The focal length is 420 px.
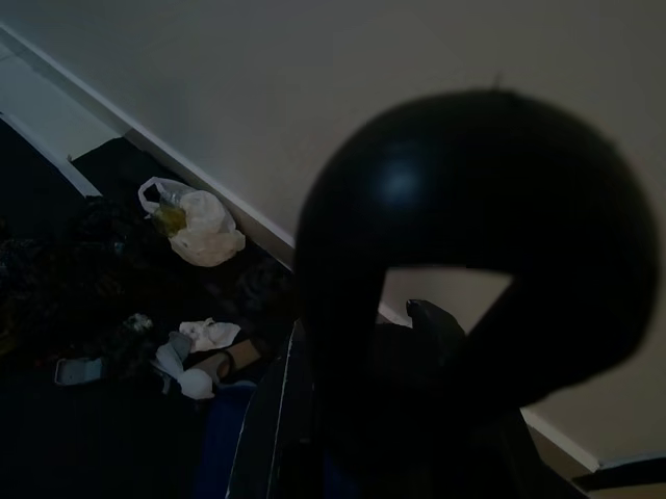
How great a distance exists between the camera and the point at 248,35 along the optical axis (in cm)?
47.3

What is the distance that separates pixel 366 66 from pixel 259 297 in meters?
0.477

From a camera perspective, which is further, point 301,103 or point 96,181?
point 96,181

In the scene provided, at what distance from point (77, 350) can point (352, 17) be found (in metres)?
0.694

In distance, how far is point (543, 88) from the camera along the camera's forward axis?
30.0 cm

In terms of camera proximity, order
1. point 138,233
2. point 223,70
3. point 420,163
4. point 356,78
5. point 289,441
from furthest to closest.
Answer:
point 138,233, point 223,70, point 356,78, point 420,163, point 289,441

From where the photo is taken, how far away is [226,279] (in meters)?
0.793

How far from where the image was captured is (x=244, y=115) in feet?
1.937

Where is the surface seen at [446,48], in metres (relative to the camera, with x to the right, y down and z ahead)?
(0.092, -0.155, 0.328)

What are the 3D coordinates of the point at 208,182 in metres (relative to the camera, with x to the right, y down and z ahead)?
(-0.238, -0.124, 0.826)

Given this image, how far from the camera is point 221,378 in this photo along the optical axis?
0.702 meters

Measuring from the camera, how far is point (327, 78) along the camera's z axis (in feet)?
1.430

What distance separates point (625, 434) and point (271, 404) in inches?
22.67

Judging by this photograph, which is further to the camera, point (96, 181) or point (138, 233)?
point (96, 181)

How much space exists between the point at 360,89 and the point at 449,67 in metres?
0.102

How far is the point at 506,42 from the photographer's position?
29.7 centimetres

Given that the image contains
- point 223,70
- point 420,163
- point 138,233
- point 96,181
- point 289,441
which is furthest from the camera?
point 96,181

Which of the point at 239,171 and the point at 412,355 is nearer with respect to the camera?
the point at 412,355

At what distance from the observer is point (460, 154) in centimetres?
6.7

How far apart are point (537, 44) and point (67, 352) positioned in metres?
0.805

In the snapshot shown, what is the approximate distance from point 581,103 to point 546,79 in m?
0.029

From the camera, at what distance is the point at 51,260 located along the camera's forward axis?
2.390 feet

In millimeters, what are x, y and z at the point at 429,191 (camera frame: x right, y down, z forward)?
(10, -5, 42)
